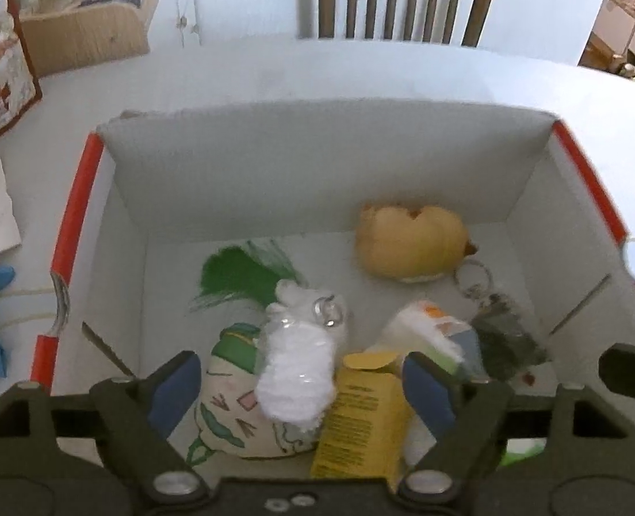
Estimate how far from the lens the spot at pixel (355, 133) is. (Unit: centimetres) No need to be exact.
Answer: About 23 centimetres.
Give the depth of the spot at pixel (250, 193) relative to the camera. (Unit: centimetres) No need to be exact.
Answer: It's roughly 26 centimetres from the lens.
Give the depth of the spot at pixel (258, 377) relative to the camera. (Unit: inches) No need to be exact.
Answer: That's 7 inches.
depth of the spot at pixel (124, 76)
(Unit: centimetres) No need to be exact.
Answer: The camera is 41 centimetres from the spot at pixel (124, 76).
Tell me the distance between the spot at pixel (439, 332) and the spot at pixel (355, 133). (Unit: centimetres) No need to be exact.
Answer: Approximately 12 centimetres.
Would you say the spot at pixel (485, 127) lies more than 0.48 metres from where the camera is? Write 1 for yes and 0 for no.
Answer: 0
